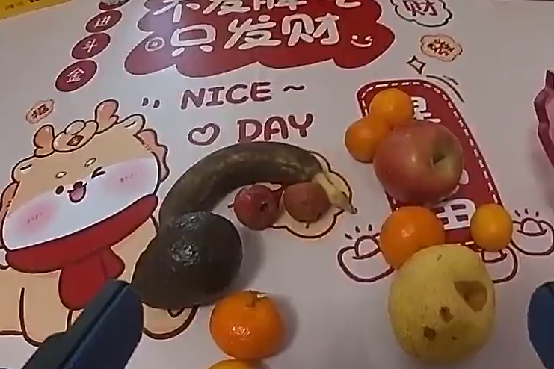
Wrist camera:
> Which way does the blackened banana slide in the picture if it's pulled toward the yellow pear, left or right?
Right
> After rotating this photo by 360 degrees, is the yellow pear to the left or right of the blackened banana?
Right
> If this picture were rotated 180 degrees, would the red apple end up to the right or left of the dark avocado?
Left
> If a robot correctly reported which side of the dark avocado the red apple is on, what did it report, right or left?
Right
> If this photo were flipped upside down, would the red apple appear below the dark avocado?
Yes
